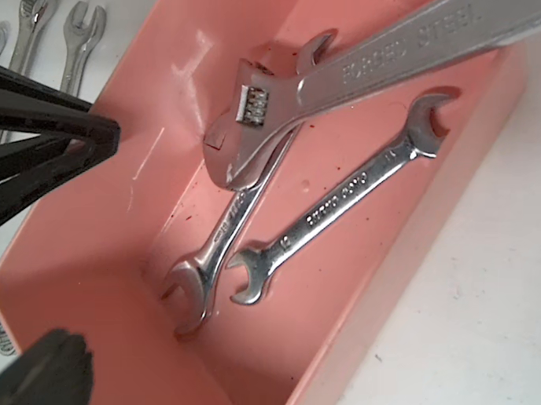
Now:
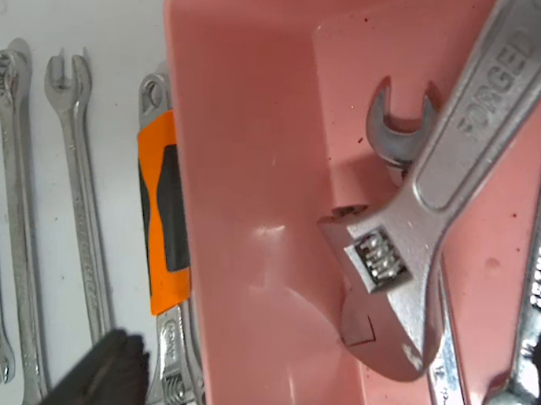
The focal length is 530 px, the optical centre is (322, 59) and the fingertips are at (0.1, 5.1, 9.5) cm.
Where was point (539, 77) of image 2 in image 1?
[395, 73]
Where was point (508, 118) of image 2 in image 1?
[368, 87]
